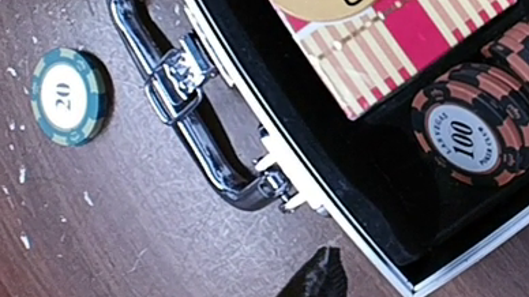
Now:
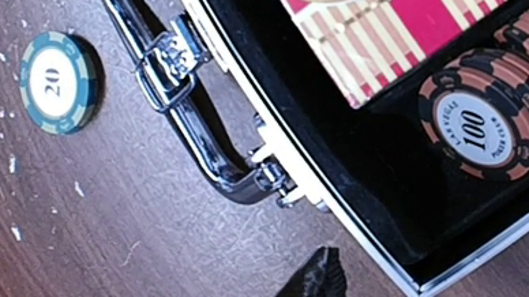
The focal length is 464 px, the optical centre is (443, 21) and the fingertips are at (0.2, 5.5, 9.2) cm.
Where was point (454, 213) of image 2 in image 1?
[446, 217]
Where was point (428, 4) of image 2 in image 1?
[419, 23]
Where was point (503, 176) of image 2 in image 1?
[491, 182]
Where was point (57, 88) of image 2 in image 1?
[67, 101]
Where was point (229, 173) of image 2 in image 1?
[234, 182]
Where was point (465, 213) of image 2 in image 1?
[456, 217]
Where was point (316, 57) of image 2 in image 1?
[316, 73]
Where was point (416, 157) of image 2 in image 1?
[409, 166]
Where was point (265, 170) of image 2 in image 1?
[268, 178]
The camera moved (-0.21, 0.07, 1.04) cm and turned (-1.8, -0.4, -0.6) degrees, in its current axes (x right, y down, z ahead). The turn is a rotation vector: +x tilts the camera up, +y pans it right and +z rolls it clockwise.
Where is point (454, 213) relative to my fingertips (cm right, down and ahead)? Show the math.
Same point in image 1: (446, 217)
Lens distortion: too large to triangulate
Depth by eye ≈ 13.1 cm
Right of the camera ≈ 0.3 cm
Down from the camera ≈ 5.8 cm
From the fingertips = (right, down, depth) - fingertips = (0.3, 5.8, 13.1) - (0.2, 5.5, 9.2) = (0.1, 0.3, 3.9) cm
Between the fingers? no
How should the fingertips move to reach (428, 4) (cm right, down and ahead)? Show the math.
Same point in image 1: (419, 23)
Lens distortion: small
Corrected for the turn = (419, 23) rotated by (1.8, 0.4, 0.6) degrees = (422, 8)
Disparity in x = 422 - 428 = -6 px, too small to triangulate
Depth by eye ≈ 13.1 cm
Right of the camera = (x - centre x) * depth / focal length = (428 - 443) * 13.1 / 464 = -0.4 cm
Down from the camera = (y - centre y) * depth / focal length = (4 - 21) * 13.1 / 464 = -0.5 cm
From the fingertips = (right, down, depth) - fingertips = (-0.4, -0.5, 13.1) - (0.2, 5.5, 9.2) = (-0.6, -6.0, 3.9) cm
Between the fingers? no
